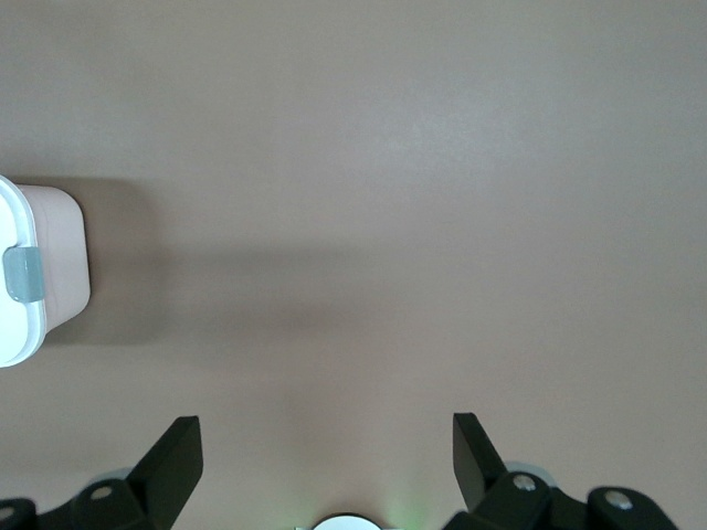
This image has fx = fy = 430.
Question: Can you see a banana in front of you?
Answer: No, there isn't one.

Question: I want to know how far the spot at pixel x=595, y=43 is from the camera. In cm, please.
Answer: 56

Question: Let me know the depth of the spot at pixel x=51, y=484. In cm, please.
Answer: 73

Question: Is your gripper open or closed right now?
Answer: It's open.

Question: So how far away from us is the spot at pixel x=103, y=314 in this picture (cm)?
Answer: 66

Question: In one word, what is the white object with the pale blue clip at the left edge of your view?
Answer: Container

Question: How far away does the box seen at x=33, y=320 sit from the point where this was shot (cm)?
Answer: 51

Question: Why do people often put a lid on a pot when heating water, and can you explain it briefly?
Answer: A lid traps heat and steam, so the water boils sooner and less energy is wasted.

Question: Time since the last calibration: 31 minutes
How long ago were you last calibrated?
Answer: I was last calibrated 31 minutes ago.

